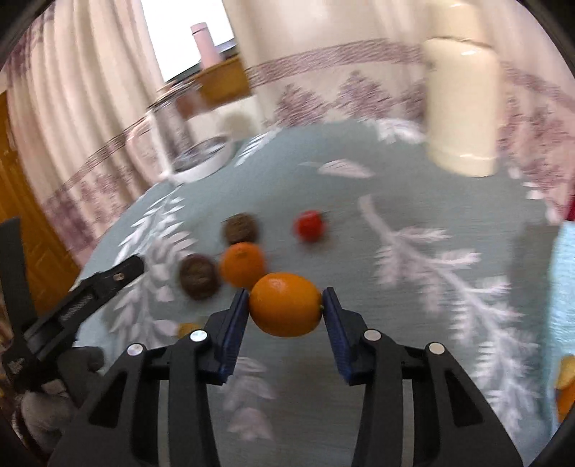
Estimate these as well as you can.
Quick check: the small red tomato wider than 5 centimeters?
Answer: no
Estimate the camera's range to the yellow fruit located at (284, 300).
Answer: 10.6 centimeters
